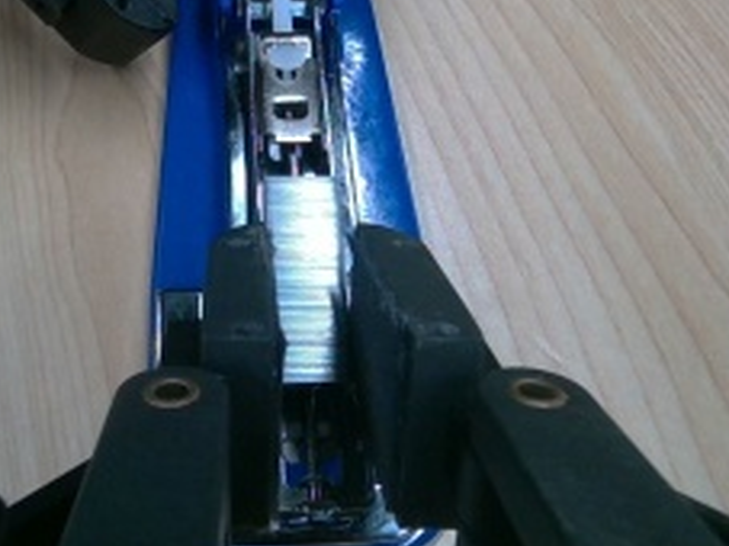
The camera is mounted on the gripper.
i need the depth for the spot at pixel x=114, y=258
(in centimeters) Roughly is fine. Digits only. 15
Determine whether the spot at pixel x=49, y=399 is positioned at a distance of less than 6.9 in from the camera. yes
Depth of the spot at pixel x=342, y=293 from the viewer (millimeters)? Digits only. 99
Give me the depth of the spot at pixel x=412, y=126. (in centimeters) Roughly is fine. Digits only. 17
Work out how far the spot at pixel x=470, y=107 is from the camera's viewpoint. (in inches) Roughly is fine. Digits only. 7
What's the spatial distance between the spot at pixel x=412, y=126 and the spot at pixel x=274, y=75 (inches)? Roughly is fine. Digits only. 2
